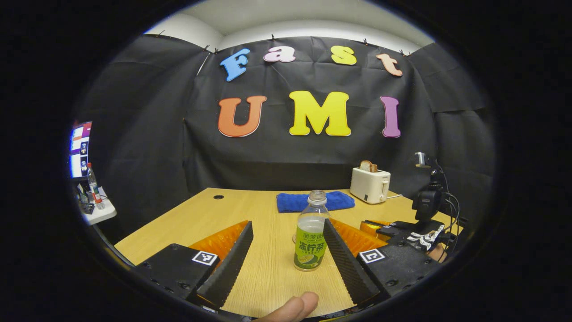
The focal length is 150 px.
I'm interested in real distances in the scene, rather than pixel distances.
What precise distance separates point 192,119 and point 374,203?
1121 millimetres

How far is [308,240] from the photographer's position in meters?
0.168

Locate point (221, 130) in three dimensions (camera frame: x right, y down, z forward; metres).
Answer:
(-0.362, -0.205, 0.726)

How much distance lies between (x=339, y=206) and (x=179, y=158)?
2.986 ft

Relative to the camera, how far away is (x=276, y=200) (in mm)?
607

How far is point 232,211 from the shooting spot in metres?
0.468

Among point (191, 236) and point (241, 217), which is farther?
point (241, 217)

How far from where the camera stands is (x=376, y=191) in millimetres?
508

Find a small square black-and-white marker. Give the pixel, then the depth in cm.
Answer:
(204, 258), 5.8 cm

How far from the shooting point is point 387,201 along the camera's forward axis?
53.0 centimetres

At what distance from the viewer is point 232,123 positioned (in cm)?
72.3

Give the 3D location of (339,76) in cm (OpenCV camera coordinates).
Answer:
(31.8, -58.1, 64.8)

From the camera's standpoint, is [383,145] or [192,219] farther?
[383,145]

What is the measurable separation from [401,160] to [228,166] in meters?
1.016

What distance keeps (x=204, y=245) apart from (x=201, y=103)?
938 mm

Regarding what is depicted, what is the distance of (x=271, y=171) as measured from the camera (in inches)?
28.72

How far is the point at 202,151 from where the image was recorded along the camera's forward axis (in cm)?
73.7

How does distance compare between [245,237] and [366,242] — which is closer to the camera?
[366,242]
